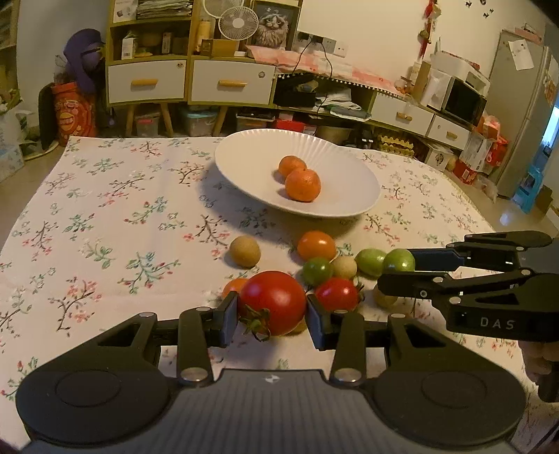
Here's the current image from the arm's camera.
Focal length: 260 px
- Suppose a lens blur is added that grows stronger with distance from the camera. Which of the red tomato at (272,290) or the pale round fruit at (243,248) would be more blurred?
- the pale round fruit
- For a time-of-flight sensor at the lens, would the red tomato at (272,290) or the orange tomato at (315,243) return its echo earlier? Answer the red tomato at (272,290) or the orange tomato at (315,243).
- the red tomato
